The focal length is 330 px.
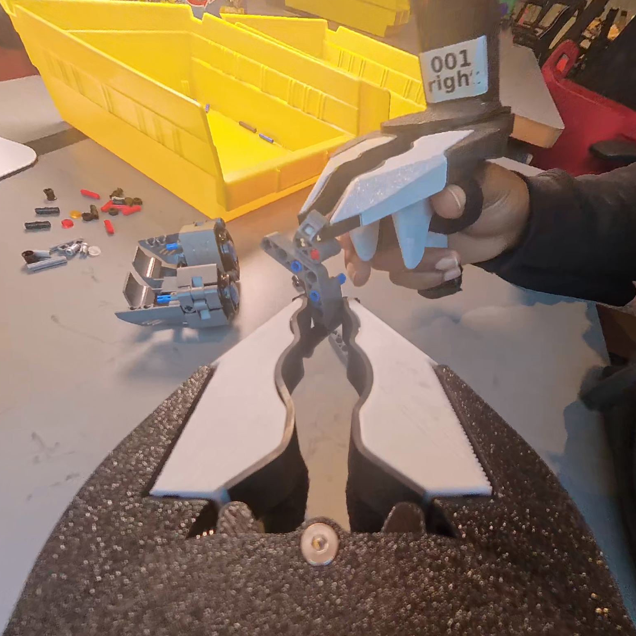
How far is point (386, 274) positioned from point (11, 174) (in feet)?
1.189

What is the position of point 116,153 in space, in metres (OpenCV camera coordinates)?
(-0.214, -0.174, 0.373)

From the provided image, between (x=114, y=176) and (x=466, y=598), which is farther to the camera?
(x=114, y=176)

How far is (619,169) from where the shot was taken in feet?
0.979

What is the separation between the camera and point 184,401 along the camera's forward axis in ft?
0.274

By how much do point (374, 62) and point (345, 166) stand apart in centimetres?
51.6

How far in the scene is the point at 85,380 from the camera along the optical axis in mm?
201

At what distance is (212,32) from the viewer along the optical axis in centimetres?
44.9

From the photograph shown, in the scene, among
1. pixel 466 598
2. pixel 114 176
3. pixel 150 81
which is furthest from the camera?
pixel 114 176

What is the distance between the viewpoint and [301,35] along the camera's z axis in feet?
1.814

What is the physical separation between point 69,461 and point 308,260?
0.160m

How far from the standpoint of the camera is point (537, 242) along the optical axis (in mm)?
277

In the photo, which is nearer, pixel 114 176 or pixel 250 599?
pixel 250 599

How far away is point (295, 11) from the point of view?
0.863 meters

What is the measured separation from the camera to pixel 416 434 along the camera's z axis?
0.073m

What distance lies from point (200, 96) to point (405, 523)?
0.608 m

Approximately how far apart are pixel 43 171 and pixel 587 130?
1.122 metres

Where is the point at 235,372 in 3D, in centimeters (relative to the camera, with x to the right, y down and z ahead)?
(-2.3, 1.6, 9.3)

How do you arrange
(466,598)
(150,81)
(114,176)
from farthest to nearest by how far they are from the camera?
(114,176) → (150,81) → (466,598)

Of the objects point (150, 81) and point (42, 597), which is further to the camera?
point (150, 81)

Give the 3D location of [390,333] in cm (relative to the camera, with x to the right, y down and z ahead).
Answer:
(2.5, 0.6, 11.0)

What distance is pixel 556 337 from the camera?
29.6 cm
